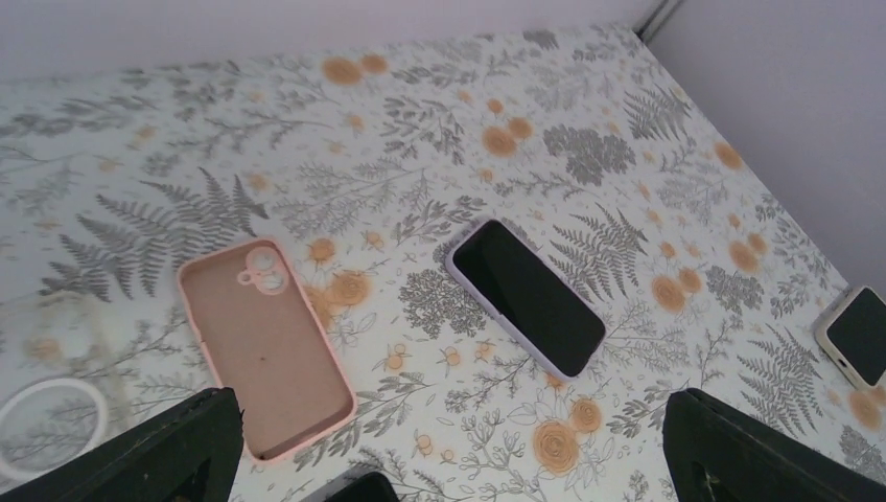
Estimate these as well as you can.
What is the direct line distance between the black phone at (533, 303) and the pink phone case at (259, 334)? approximately 22 cm
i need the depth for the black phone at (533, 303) approximately 39 cm
